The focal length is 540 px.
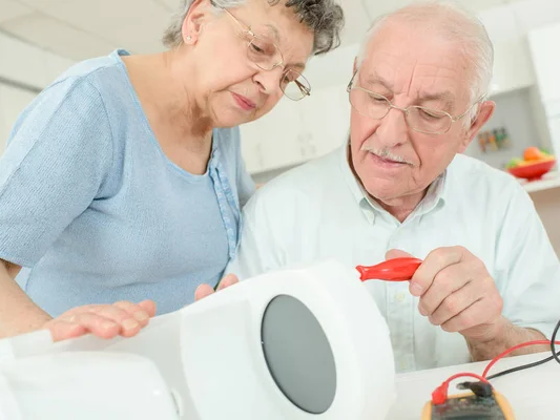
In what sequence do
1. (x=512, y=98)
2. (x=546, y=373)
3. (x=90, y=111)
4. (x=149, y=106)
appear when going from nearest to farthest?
(x=546, y=373) < (x=90, y=111) < (x=149, y=106) < (x=512, y=98)

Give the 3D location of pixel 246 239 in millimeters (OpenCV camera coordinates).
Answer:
(-75, 67, 1205)

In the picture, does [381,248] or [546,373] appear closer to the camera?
[546,373]

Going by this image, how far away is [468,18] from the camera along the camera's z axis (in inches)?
41.8

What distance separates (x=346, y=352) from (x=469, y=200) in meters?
0.79

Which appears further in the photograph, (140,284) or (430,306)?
(140,284)

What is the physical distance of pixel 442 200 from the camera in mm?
1140

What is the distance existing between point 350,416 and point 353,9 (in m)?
3.93

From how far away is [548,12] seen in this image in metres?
4.41

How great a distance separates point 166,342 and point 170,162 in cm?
56

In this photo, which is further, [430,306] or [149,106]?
[149,106]

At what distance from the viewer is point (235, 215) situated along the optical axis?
3.99 ft

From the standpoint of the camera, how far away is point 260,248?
3.89 ft

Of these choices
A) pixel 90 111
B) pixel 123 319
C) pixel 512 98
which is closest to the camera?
pixel 123 319

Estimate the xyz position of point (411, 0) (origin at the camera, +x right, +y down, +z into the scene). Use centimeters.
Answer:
(28, -44, 114)

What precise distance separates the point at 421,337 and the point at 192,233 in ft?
1.61

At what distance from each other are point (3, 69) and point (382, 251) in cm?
346

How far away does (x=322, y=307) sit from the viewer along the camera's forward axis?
48cm

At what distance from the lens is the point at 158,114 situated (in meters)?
1.06

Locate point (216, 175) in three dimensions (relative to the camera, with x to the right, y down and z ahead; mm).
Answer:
(-136, -74, 1177)

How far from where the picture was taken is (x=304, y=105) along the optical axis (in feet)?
15.7

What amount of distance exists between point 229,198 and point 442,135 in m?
0.47

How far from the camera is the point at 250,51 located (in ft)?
3.40
